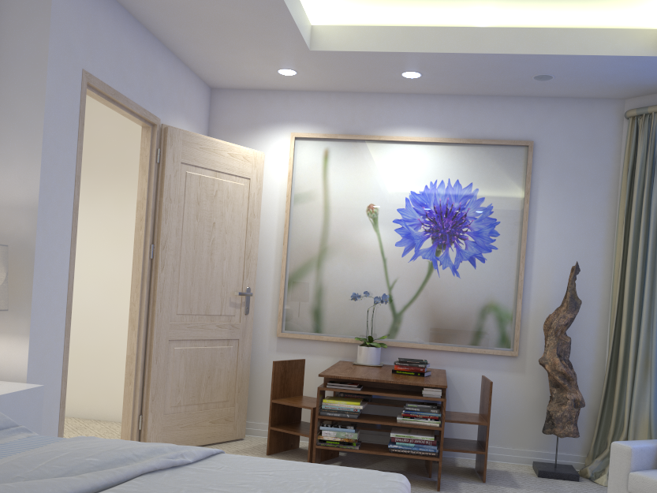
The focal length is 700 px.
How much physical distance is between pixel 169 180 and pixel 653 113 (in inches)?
121

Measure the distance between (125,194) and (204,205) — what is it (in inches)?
39.9

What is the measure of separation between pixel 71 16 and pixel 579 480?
3886mm

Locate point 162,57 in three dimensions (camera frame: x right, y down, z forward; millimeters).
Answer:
(-1002, -1135, 4300)

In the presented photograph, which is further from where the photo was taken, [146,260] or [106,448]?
[146,260]

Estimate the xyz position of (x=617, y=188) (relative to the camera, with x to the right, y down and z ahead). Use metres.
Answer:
(1.93, -0.39, 4.71)

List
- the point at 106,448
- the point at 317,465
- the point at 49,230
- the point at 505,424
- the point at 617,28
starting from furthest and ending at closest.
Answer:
the point at 505,424, the point at 617,28, the point at 49,230, the point at 317,465, the point at 106,448

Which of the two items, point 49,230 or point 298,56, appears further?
point 298,56

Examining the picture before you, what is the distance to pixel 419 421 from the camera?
3920mm

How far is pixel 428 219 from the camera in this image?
4.88 metres

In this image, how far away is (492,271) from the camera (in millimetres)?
4781

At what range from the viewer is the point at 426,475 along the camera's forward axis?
420 centimetres

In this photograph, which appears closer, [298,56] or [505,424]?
[298,56]

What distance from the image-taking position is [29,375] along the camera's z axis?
9.93 ft

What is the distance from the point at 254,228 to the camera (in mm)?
4873

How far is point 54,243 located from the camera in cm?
320

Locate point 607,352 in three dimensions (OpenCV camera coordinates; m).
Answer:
(1.86, 0.71, 4.63)

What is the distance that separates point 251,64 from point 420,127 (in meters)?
1.24

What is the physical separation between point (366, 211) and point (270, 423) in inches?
63.6

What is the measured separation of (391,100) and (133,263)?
2.12 m

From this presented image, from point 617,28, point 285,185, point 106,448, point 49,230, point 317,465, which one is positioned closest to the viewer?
point 106,448

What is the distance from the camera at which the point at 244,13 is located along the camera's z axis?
3739 mm

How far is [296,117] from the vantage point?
508 centimetres
